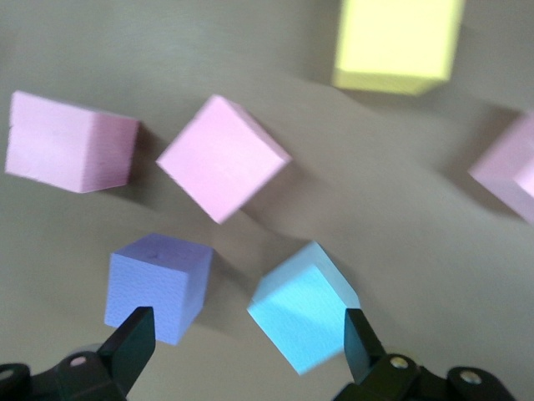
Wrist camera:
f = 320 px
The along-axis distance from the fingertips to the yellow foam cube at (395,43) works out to 1.4 inches.
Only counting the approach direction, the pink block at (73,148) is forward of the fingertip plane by 2.9 inches.
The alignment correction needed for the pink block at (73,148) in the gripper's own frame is 5.1 inches to the left and 3.8 inches up.
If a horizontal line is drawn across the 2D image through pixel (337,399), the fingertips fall above it.
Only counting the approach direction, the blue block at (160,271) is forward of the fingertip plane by 2.8 inches.
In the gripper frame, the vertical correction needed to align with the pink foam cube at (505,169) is 3.2 inches up.
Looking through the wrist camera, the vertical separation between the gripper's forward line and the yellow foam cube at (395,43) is 6.0 inches up.
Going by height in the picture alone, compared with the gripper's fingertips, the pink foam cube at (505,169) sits higher.
